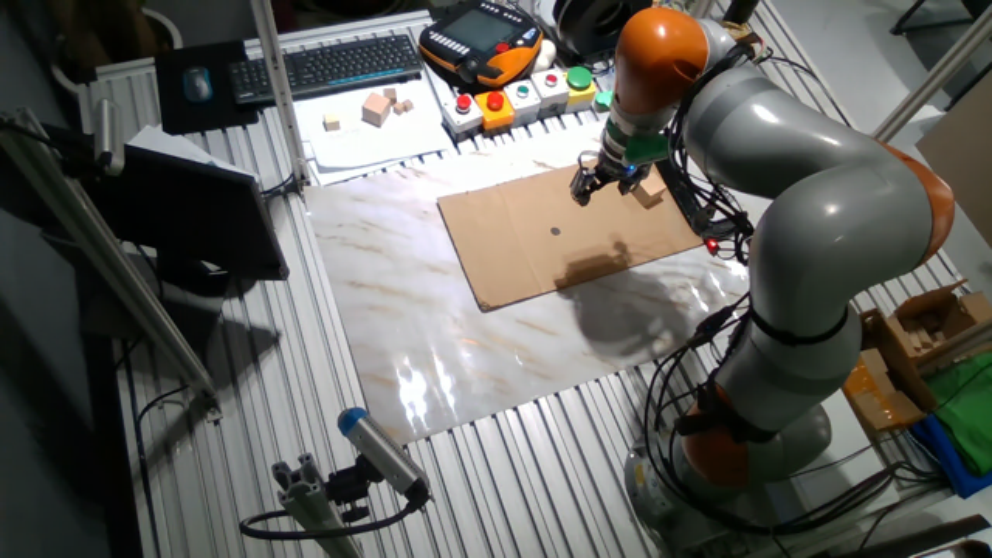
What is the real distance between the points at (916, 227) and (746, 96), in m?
0.247
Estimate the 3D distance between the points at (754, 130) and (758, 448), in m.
0.410
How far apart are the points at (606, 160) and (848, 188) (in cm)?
52.7
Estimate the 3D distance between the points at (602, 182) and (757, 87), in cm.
43.2
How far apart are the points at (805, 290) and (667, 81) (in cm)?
38.6
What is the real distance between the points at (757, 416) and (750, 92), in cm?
40.5
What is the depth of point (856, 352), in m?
0.830
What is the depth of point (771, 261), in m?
0.736
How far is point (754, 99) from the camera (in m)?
0.834
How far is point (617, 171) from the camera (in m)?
1.208
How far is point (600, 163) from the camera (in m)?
1.225
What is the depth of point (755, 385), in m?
0.891
